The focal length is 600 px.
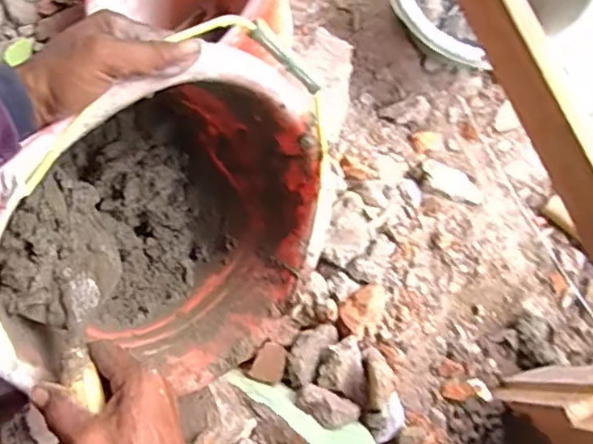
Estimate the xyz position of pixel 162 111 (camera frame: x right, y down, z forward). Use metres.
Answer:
(-0.132, -0.109, 0.581)

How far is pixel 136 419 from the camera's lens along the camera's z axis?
0.370 m

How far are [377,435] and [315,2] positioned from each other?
584mm

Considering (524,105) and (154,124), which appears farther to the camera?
(154,124)

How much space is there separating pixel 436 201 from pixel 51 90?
1.925ft

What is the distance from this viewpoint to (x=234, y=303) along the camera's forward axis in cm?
56.0

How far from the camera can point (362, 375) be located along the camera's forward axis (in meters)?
0.712

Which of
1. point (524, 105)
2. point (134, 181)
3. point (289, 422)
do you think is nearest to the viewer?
point (524, 105)

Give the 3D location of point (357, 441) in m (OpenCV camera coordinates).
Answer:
(0.064, 0.235, 0.667)

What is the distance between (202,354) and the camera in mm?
529

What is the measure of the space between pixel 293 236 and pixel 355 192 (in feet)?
0.957

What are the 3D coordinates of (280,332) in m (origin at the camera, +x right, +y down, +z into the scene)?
(-0.020, 0.132, 0.730)

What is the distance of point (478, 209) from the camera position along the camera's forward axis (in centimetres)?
84.1

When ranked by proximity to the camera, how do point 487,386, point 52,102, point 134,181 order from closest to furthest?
point 52,102 < point 134,181 < point 487,386

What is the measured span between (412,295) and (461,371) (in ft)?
0.388

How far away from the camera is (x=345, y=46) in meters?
0.785

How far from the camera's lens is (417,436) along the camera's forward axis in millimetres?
705

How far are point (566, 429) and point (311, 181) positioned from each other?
1.194ft

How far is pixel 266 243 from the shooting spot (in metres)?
0.556

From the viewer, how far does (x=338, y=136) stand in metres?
0.819

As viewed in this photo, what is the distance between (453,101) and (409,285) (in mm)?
291

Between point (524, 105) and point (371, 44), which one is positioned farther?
point (371, 44)

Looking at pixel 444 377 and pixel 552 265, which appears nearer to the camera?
pixel 444 377
